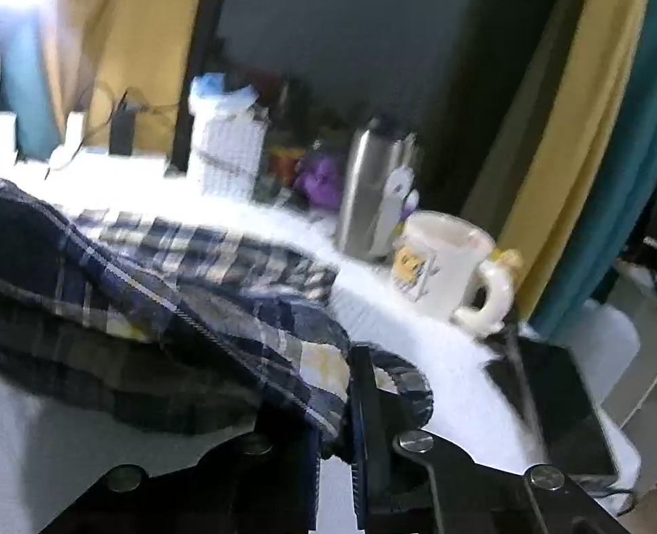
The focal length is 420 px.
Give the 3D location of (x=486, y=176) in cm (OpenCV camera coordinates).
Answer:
(30.2, -17.1, 75.3)

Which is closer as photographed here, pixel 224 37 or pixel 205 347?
pixel 205 347

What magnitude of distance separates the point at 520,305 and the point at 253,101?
0.599 metres

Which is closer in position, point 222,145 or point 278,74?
point 222,145

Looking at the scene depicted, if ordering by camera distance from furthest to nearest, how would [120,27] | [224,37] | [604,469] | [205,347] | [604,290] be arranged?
1. [604,290]
2. [224,37]
3. [120,27]
4. [604,469]
5. [205,347]

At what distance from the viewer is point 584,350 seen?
853mm

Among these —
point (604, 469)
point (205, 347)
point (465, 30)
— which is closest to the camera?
point (205, 347)

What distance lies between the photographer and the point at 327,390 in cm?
9.7

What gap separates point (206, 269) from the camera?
0.372 metres

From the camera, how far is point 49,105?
1.645 feet

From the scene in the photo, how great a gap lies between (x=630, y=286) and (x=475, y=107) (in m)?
0.611

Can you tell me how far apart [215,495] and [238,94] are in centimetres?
52.3

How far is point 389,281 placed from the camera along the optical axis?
44.8cm

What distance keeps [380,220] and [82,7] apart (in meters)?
0.530

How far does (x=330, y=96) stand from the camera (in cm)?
68.2

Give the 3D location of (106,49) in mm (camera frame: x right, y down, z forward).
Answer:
(-338, -325, 511)

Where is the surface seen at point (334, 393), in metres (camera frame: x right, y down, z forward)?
(0.001, 0.030, 0.097)

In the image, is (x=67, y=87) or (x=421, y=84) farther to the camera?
(x=421, y=84)

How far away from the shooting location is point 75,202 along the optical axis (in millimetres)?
460

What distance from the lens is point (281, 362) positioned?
3.81 inches

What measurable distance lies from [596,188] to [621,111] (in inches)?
6.41

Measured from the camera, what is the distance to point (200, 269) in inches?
14.57

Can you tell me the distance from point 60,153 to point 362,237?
1.541 ft
